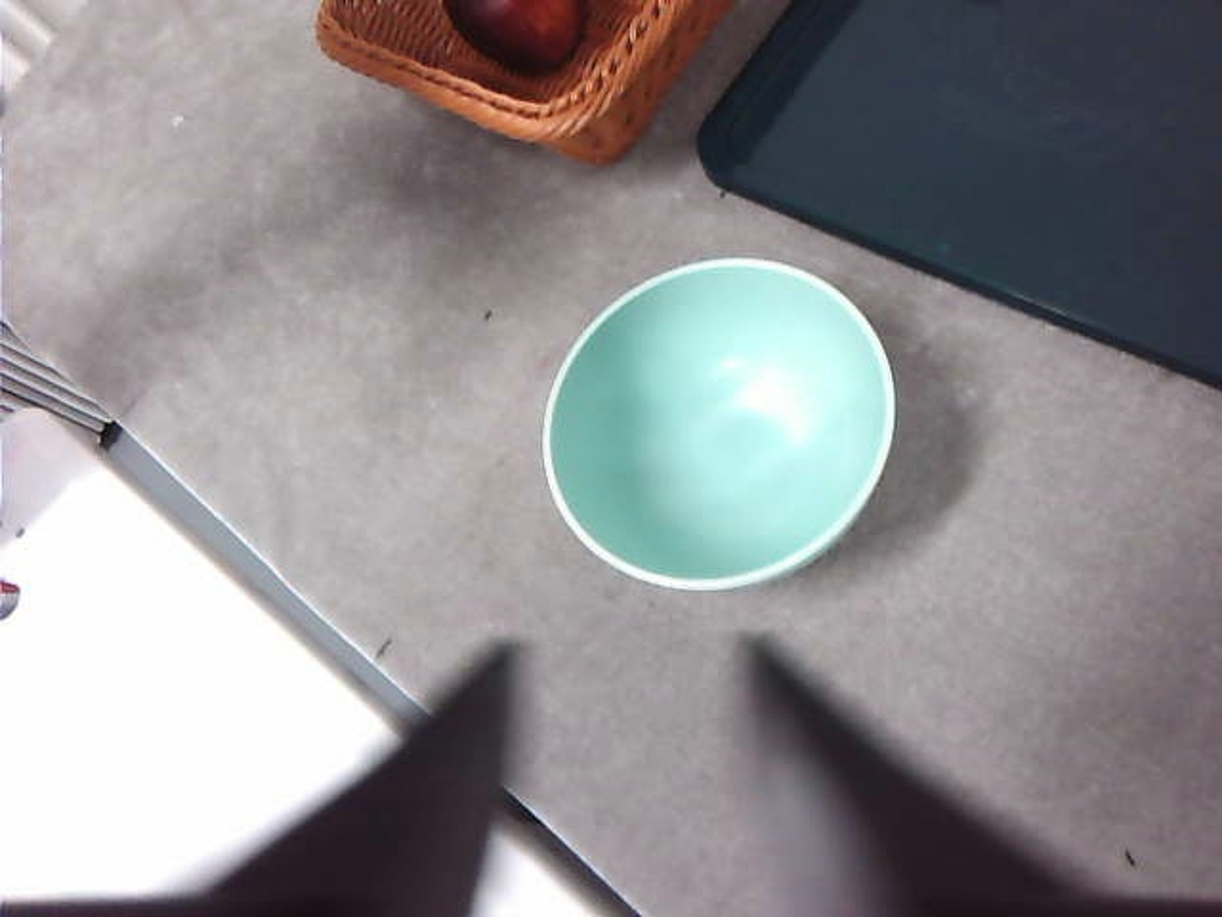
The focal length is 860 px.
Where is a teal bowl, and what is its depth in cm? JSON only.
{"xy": [718, 425], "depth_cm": 34.4}
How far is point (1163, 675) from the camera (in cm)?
26.6
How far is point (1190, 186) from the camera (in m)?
0.31
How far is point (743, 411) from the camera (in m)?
0.34
